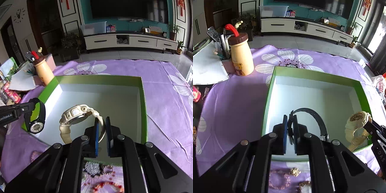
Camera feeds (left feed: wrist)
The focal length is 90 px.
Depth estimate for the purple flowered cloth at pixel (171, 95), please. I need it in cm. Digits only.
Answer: 23.9
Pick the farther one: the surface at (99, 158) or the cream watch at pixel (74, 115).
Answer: surface at (99, 158)
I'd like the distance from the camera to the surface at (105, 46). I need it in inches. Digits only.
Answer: 62.6
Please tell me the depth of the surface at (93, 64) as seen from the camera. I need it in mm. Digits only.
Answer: 450
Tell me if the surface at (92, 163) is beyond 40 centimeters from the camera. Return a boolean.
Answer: false
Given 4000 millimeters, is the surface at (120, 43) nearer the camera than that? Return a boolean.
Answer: true
